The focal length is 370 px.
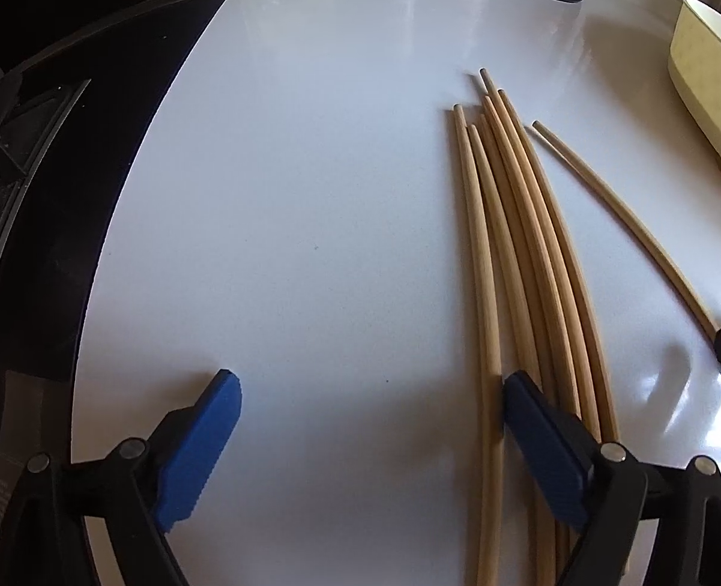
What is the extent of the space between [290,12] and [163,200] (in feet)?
0.625

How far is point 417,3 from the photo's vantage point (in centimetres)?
22.2

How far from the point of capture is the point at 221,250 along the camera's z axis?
0.466 feet

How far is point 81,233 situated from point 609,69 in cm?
36.9

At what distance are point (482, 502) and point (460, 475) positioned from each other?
0.042ft

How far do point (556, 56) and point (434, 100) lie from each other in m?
0.125

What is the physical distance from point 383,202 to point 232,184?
7.0 centimetres

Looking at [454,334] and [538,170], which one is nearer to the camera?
[454,334]

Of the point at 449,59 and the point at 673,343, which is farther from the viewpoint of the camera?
the point at 449,59

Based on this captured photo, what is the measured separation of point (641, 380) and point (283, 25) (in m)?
0.304

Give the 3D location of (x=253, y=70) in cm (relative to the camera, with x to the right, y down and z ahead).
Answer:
(-6.7, -13.6, 19.0)

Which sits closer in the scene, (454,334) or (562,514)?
(562,514)

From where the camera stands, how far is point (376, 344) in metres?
0.127

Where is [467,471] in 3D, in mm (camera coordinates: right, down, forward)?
(35, 60, 109)

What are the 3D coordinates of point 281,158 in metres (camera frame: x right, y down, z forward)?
(-0.037, -0.062, 0.159)

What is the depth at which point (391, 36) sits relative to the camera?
20.0cm

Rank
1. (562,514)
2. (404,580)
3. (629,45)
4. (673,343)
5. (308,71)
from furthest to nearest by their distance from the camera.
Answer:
(629,45) → (308,71) → (673,343) → (404,580) → (562,514)

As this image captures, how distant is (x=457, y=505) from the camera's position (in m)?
0.104

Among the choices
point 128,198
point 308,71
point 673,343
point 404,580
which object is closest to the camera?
point 404,580

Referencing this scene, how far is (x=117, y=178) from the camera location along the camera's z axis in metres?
0.162

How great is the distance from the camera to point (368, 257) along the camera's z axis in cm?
13.9

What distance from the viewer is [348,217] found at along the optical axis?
0.479ft

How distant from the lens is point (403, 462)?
111 mm
